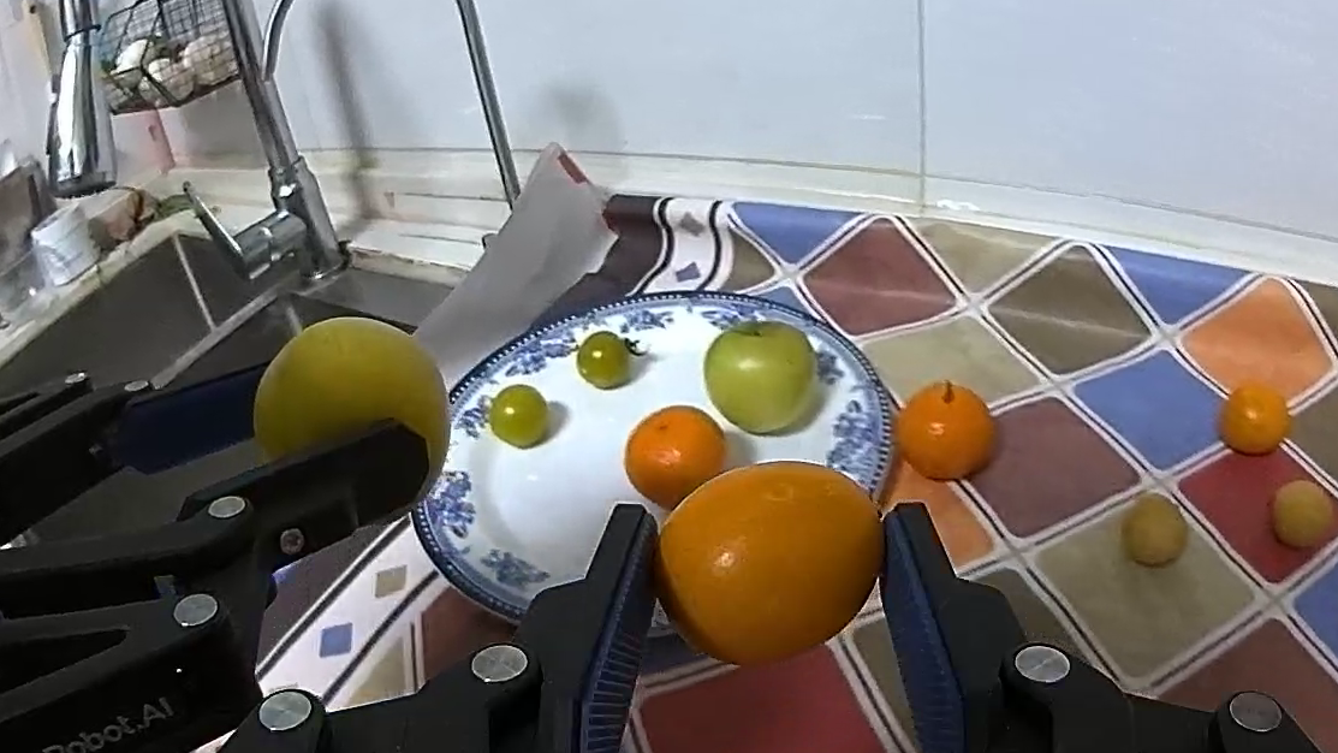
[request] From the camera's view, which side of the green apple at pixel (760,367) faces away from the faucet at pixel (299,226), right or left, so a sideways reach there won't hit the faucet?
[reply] Right
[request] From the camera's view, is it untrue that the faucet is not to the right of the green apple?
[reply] No
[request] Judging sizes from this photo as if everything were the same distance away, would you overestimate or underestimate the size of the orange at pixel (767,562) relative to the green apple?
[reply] Overestimate
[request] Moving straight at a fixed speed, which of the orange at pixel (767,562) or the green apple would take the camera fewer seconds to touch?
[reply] The orange
